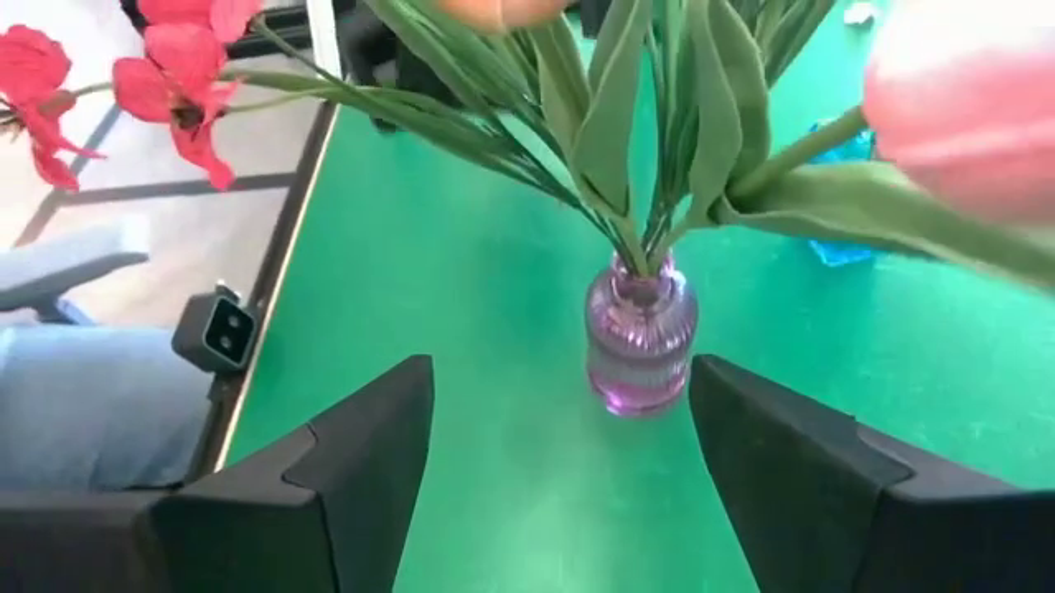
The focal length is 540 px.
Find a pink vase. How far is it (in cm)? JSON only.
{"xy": [640, 336], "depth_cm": 27.2}
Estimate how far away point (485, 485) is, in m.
0.333
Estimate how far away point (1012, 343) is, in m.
0.330
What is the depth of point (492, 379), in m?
0.372
